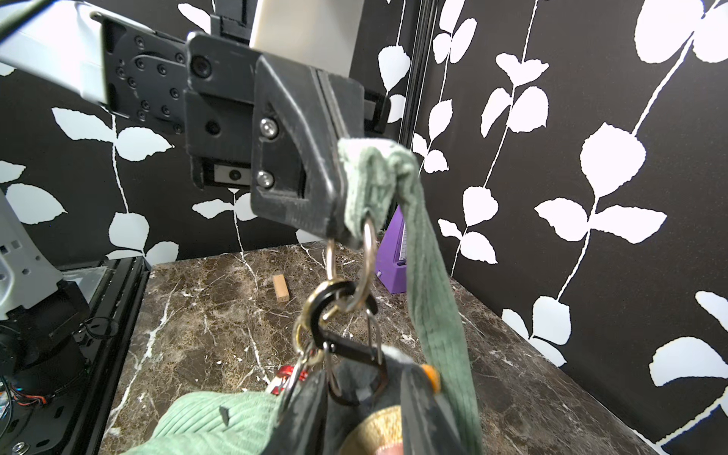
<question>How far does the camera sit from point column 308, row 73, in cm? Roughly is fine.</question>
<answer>10 cm</answer>
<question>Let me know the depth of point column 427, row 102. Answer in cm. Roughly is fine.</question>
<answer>72 cm</answer>
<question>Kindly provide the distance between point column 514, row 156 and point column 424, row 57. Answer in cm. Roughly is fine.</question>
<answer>37 cm</answer>
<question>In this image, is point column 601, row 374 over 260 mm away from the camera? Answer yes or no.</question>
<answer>Yes</answer>
